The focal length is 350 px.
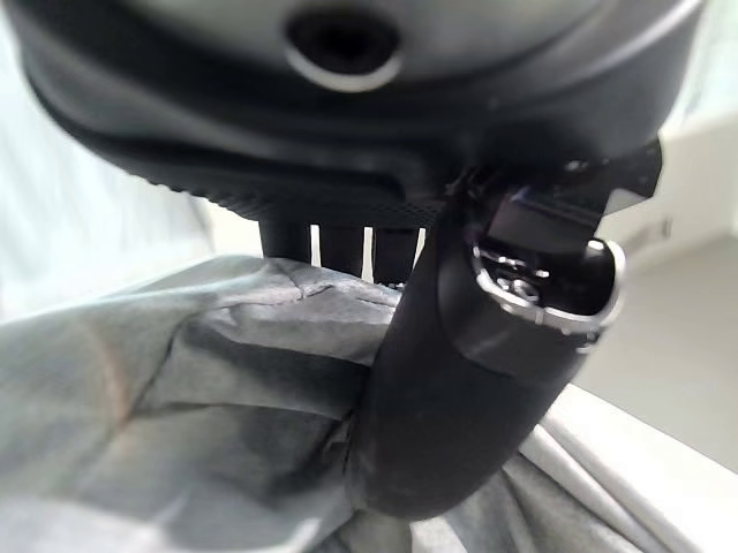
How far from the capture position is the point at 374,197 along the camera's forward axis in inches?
2.96

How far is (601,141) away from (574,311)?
2.9 cm

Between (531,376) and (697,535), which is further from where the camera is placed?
(697,535)

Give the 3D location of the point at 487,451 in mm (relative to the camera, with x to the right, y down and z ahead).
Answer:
(23, 37, 80)

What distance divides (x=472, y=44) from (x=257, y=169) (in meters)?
0.040

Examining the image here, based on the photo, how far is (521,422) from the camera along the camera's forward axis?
7.6 centimetres

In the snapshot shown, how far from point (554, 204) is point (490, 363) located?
32mm

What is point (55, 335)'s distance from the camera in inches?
4.21

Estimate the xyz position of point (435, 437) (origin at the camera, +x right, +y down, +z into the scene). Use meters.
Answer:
(0.011, 0.034, 0.080)

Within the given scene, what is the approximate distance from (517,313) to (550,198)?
0.021 meters

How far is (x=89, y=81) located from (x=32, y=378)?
10.6 cm

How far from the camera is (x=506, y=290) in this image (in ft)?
0.205

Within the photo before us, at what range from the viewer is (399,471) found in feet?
0.284

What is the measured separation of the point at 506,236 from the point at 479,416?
38mm

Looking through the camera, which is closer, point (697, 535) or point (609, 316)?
point (609, 316)

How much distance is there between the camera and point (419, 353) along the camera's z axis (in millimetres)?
75

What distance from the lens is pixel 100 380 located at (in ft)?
0.344

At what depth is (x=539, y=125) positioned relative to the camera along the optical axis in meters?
0.052

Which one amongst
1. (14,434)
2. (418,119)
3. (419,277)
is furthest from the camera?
(14,434)

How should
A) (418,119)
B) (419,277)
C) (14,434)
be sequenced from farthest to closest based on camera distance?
(14,434), (419,277), (418,119)

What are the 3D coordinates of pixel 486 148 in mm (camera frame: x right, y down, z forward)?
(16, -23, 57)

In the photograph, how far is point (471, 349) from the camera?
2.66 inches
